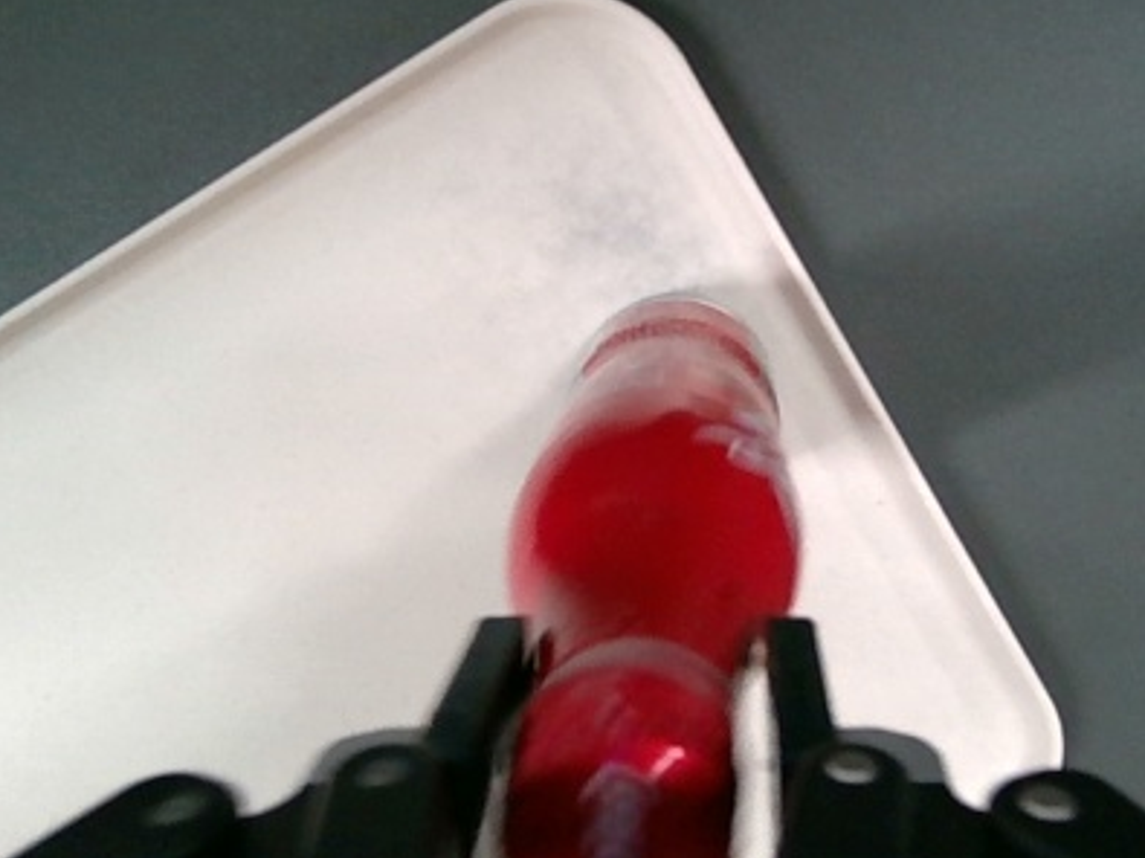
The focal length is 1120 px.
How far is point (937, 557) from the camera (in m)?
0.307
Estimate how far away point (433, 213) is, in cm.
29.2
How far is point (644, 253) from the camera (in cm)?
29.2
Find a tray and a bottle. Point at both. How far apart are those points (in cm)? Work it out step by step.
Tray: at (181, 520), depth ~ 31.0 cm
Bottle: at (650, 557), depth ~ 15.1 cm
Offset in the image plane ~ 14.1 cm
Depth offset = 31.0 - 15.1 = 15.9 cm
Straight-line distance = sqrt(offset in the image plane**2 + depth offset**2) = sqrt(14.1**2 + 15.9**2) = 21.3 cm
